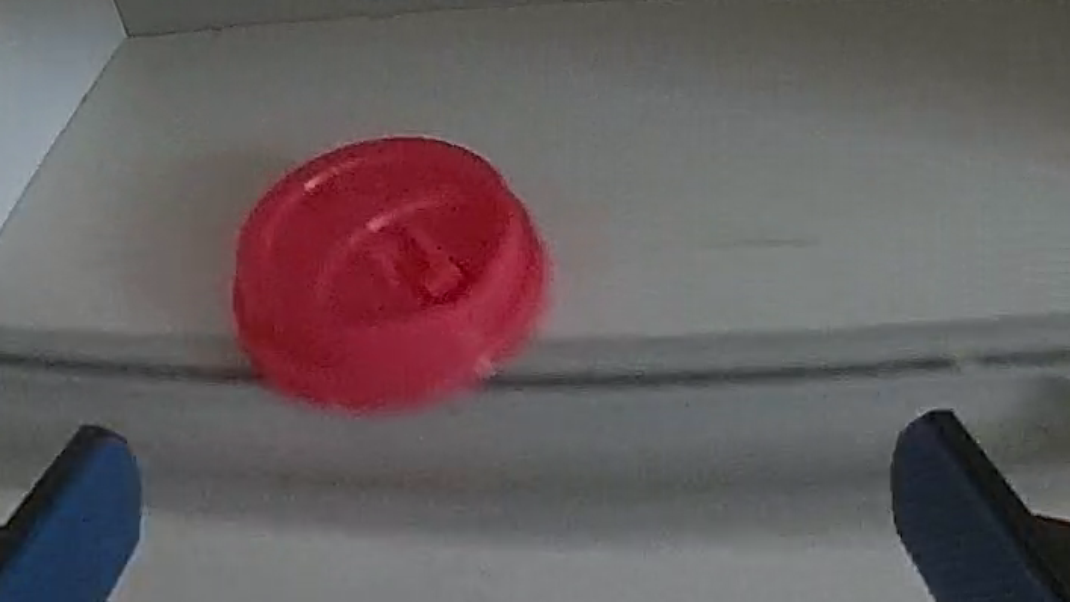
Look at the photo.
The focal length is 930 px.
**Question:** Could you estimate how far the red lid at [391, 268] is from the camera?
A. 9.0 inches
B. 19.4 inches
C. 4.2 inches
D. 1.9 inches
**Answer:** A

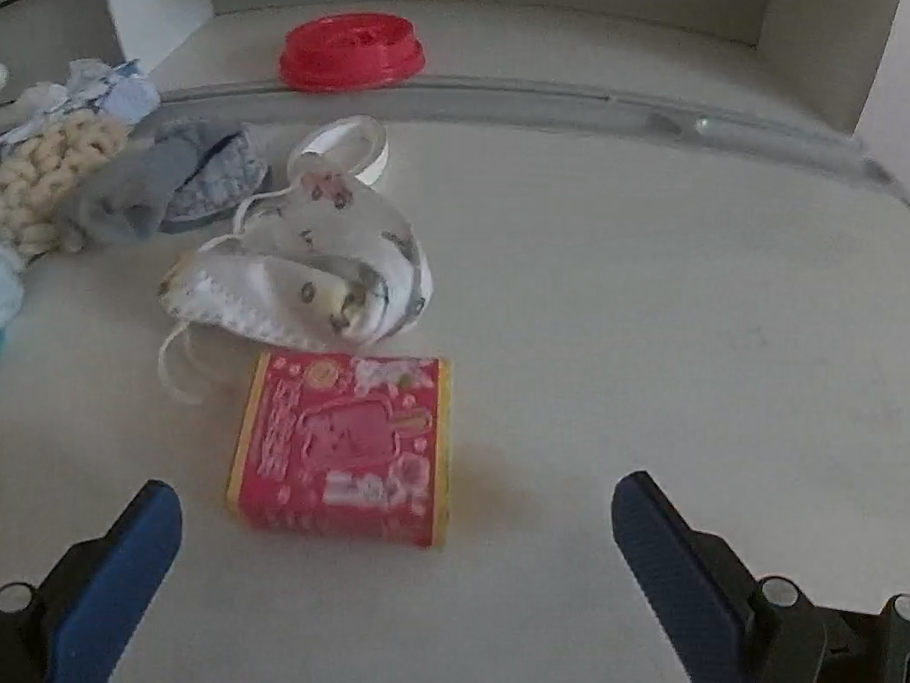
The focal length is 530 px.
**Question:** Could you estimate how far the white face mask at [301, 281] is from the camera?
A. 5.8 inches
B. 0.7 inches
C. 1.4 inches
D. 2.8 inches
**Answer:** A

